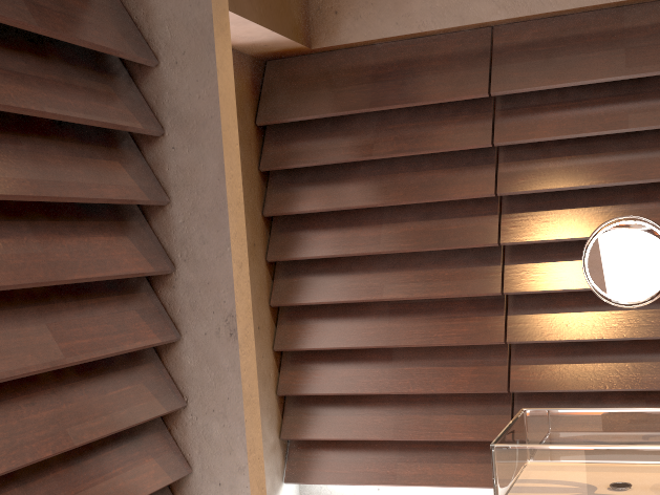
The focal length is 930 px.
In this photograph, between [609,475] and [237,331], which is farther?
[237,331]

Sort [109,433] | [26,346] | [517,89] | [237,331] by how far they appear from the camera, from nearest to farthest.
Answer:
[26,346], [109,433], [237,331], [517,89]

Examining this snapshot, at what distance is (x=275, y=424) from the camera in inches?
153

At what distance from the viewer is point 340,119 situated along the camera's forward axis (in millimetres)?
3874

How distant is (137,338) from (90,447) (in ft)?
0.98

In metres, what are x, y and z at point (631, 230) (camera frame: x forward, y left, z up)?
(1.87, -0.61, 0.03)

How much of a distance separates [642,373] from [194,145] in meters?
1.89

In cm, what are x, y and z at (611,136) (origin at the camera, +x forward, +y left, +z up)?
(349, -105, 41)

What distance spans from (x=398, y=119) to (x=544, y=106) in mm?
579

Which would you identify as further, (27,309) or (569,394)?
(569,394)

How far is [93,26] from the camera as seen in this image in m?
2.36

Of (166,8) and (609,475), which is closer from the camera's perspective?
(609,475)

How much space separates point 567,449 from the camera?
5.14 ft

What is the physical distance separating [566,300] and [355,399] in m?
0.96

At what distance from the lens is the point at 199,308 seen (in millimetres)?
2571

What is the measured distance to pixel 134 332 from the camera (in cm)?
240

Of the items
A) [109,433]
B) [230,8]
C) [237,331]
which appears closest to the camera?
[109,433]

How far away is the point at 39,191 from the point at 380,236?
1.88 metres

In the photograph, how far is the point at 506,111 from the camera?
3.60 m

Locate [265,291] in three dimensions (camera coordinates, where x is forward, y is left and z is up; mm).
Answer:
(3895, 268, -183)

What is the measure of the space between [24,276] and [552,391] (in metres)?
2.17

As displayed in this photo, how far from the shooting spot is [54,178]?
2.16m

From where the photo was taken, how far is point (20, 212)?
7.02ft
